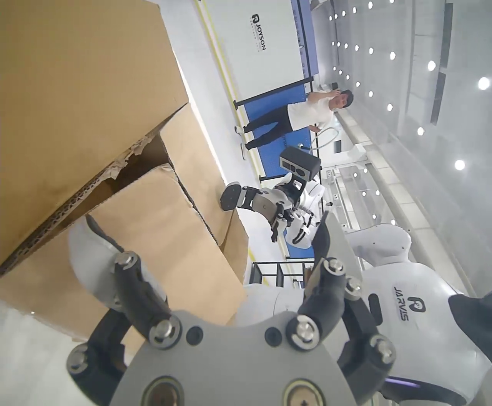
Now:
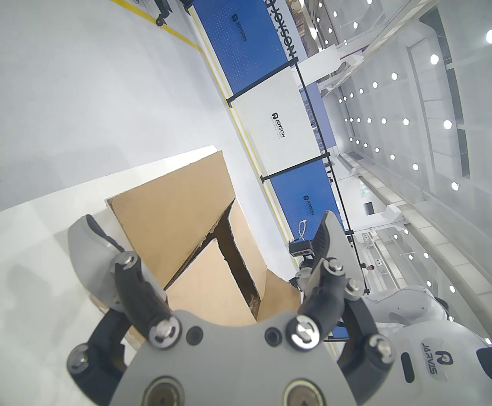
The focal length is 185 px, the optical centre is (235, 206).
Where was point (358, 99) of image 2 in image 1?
[350, 20]
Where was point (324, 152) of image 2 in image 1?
[308, 76]
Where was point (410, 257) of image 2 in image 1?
[363, 193]
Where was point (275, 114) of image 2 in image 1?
[255, 16]
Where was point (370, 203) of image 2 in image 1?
[339, 142]
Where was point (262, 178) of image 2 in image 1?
[235, 103]
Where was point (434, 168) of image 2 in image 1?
[406, 110]
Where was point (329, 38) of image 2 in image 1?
out of view
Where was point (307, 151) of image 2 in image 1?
[289, 73]
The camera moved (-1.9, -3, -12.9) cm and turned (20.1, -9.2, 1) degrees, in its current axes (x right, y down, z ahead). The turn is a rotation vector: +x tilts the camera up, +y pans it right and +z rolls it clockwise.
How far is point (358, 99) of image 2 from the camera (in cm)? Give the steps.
Match in image 1: (350, 20)
Lens distortion: too large to triangulate
Depth ~ 674.6 cm
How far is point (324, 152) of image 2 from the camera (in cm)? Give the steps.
Match in image 1: (308, 76)
Lens distortion: small
Corrected for the turn = (308, 76) rotated by (-20.1, 9.2, -1) degrees = (328, 150)
Disparity in x = 328 - 324 = 4 px, too small to triangulate
Depth ~ 278.3 cm
